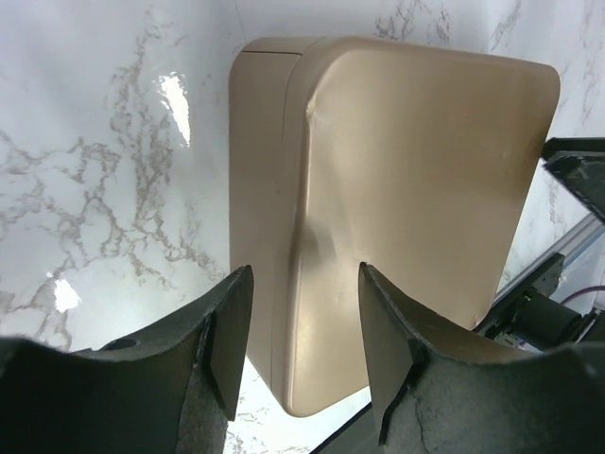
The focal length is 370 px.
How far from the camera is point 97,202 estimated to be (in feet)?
0.523

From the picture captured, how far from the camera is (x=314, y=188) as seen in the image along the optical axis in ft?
0.450

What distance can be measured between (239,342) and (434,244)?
0.122 metres

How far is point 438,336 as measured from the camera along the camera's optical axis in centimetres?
7.9

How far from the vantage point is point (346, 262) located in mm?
162

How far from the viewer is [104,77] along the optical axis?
144 mm

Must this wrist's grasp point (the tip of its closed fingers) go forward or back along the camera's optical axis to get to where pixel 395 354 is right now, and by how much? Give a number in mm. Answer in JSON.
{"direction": "back", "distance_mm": 61}

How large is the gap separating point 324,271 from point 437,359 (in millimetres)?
98

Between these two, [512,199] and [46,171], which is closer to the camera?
[46,171]

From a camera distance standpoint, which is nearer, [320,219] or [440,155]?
[320,219]

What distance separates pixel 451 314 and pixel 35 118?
0.243m

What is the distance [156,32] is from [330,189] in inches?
3.73

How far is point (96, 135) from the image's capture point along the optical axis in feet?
0.491

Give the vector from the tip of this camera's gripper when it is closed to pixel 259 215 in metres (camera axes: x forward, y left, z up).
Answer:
(0.016, 0.020, 0.025)

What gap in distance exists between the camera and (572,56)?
333 mm

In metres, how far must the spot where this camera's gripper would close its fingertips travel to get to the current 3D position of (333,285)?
0.020

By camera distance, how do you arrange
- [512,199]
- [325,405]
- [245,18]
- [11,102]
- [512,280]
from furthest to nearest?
[512,280] → [512,199] → [325,405] → [245,18] → [11,102]

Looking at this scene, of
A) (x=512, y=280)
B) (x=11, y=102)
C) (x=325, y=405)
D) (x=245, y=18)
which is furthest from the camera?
(x=512, y=280)

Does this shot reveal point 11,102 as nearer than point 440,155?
Yes

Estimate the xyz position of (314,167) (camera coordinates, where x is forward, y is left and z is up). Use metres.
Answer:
(0.133, -0.002, 0.022)

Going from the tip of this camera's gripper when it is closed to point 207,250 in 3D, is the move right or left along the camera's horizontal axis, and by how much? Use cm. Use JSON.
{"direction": "left", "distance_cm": 5.2}

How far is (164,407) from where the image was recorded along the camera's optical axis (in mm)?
61

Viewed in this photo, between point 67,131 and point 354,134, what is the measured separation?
4.39 inches

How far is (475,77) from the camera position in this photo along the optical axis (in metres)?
0.166

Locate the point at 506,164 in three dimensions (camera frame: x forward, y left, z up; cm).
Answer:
(21.0, -11.3, 3.7)

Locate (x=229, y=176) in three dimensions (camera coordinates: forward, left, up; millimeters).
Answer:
(188, 40, 26)
